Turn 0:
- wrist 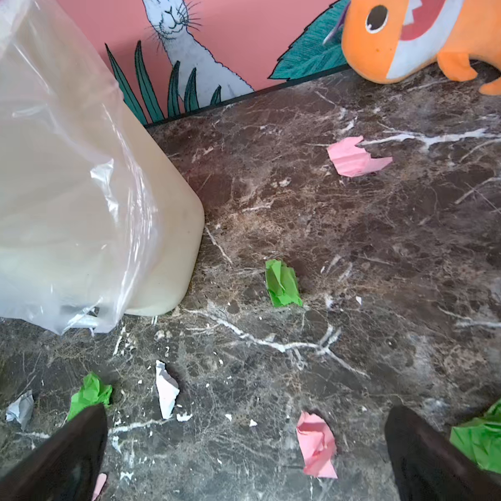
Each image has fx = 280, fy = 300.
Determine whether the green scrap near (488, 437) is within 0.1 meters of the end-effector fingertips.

No

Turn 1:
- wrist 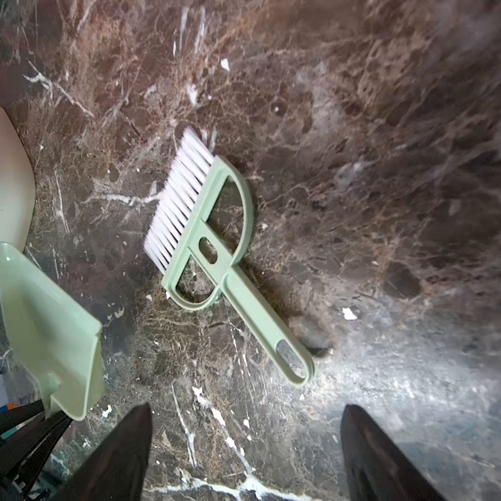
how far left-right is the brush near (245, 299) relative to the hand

Right: 0.003 meters

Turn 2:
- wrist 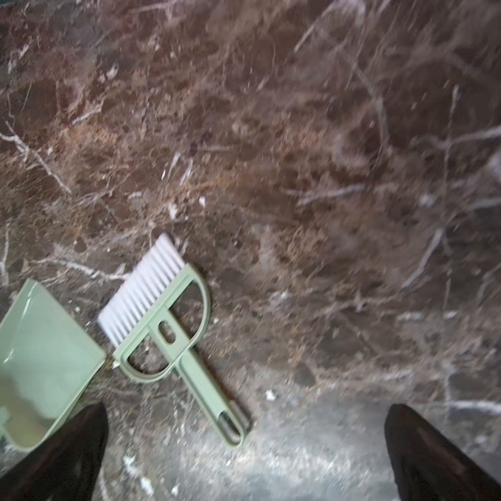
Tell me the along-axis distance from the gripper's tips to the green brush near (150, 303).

About 0.151 meters

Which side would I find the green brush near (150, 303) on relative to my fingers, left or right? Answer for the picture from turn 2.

Left

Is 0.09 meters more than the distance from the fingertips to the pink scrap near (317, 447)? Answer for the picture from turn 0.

No

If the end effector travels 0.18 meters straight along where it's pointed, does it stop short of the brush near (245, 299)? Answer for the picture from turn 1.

No

